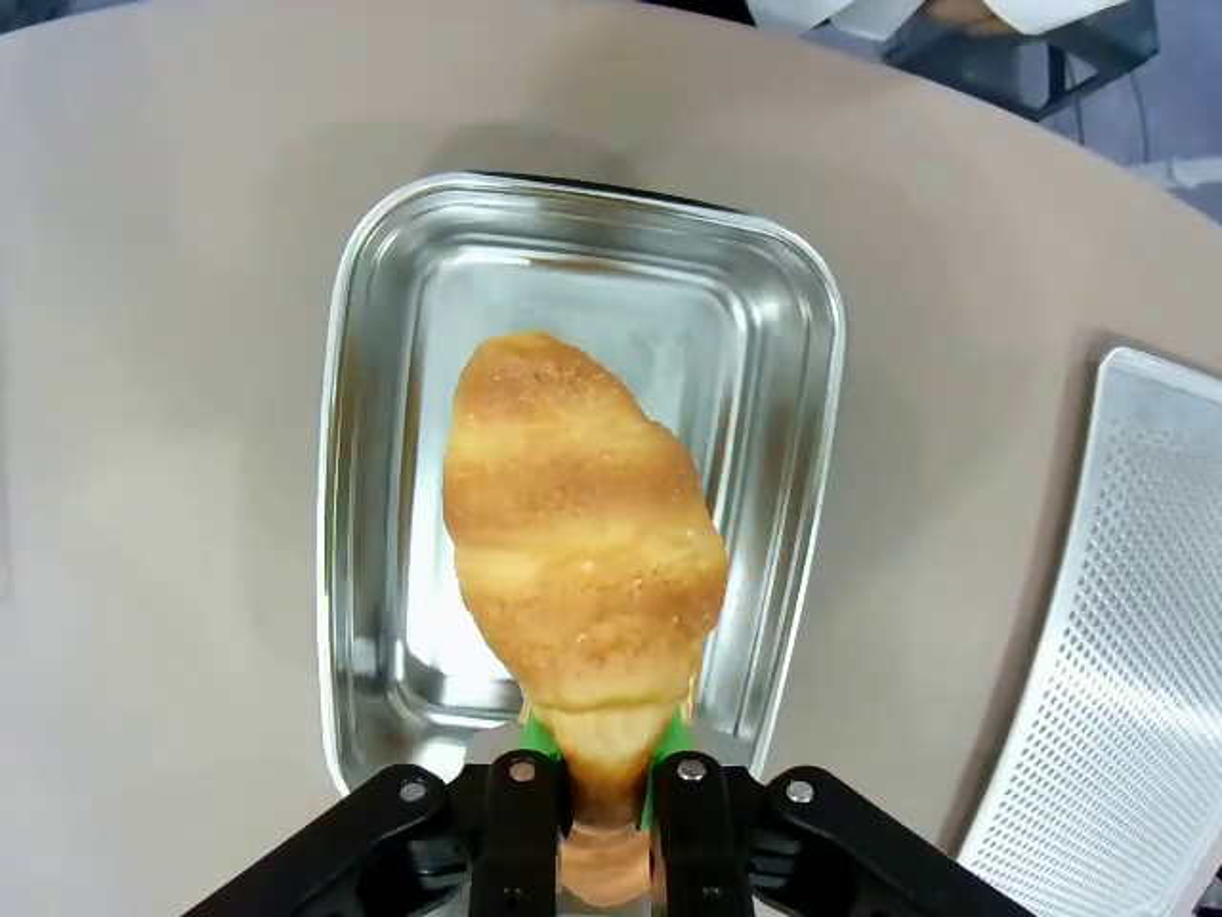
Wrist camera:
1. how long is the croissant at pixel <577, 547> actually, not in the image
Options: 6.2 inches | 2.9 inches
2.9 inches
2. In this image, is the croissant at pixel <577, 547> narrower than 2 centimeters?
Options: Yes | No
No
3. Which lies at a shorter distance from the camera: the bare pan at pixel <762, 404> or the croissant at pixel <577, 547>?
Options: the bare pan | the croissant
the croissant
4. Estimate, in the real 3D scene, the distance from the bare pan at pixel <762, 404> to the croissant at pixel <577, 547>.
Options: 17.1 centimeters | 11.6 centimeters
11.6 centimeters
